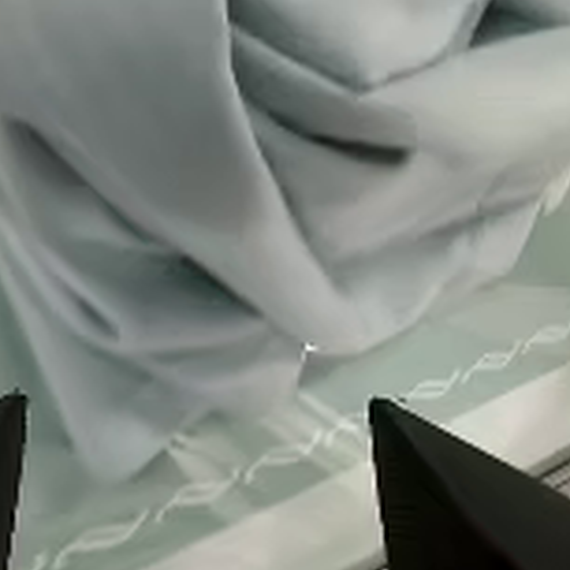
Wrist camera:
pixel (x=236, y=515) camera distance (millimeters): 304
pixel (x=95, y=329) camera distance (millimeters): 245
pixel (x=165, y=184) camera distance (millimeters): 244
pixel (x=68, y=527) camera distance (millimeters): 260
